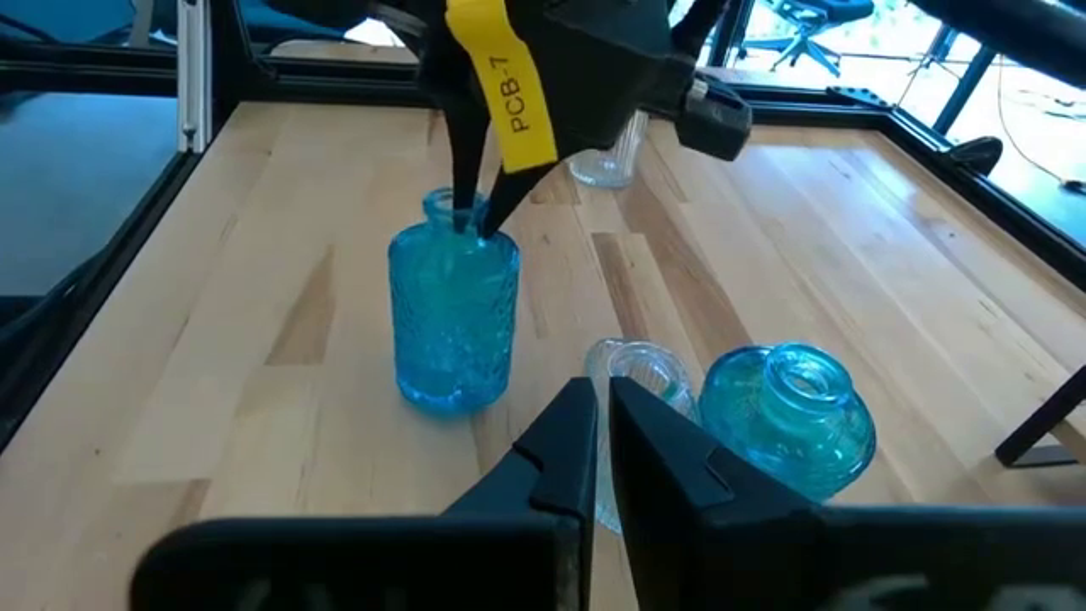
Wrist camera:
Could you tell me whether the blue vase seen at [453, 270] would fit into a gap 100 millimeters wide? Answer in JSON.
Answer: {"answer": true}
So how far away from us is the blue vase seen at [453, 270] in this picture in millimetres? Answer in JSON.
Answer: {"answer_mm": 247}
